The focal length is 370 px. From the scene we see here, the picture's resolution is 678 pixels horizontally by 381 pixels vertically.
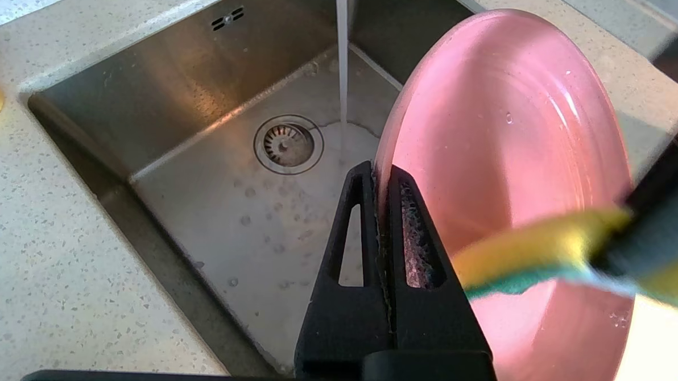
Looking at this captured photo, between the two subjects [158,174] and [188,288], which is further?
[158,174]

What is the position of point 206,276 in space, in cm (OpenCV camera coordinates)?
(-18.4, 12.0, 51.2)

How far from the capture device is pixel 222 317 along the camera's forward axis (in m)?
0.471

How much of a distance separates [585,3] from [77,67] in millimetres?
645

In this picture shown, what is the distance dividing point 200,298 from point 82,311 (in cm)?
16.5

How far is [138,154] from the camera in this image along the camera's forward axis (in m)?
0.536

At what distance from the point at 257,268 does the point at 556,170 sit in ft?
1.336

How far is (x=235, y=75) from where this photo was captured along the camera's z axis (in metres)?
0.565

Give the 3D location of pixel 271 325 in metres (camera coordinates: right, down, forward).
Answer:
(-0.091, 0.181, 0.494)

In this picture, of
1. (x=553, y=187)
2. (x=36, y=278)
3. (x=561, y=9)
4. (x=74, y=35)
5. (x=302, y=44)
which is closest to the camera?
(x=553, y=187)

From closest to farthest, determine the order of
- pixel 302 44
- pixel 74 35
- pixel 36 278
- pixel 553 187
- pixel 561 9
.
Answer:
pixel 553 187, pixel 36 278, pixel 74 35, pixel 561 9, pixel 302 44

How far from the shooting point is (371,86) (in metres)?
0.676

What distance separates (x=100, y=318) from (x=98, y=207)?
0.325 ft

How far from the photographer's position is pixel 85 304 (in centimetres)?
29.2

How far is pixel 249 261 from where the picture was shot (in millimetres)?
527

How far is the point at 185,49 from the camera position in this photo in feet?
1.538

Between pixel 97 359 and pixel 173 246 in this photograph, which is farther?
pixel 173 246

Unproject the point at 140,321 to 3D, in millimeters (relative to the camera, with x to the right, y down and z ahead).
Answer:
(-158, 104, 291)

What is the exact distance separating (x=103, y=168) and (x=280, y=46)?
1.037ft

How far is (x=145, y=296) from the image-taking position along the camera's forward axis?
29.9 cm

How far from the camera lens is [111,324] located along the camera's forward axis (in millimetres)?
288

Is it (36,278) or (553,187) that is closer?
(553,187)

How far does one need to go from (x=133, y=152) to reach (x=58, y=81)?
15.5 centimetres
